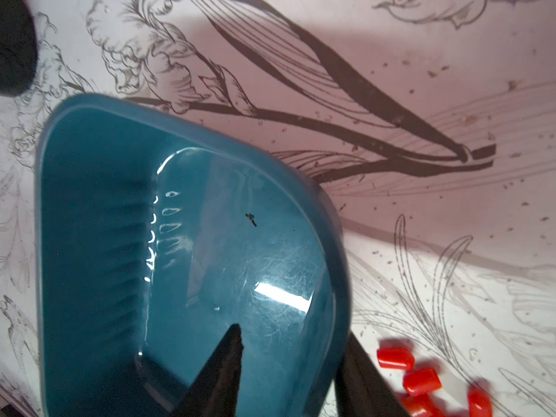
Which direction, up or down in its own view, must the hand go to point right at the screw protection sleeves?
Answer:
Down.
Which direction, up or down in its own view, must the hand go to point right at the storage box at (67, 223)?
Answer:
Up.
How far apart sideways are the gripper tips and the screw protection sleeves, and in what direction in cm? No need to be exact.
Answer:
Right: 7 cm.
How far in front of the end effector tip, along its axis, is the screw protection sleeves in cm? No need to be exact.
Answer:
1 cm.
Left or right of the gripper: the storage box?
Answer:
Left.
Tell me the distance from the camera to the storage box. Report lengths in cm. No need to be exact.
Answer:
14 cm.
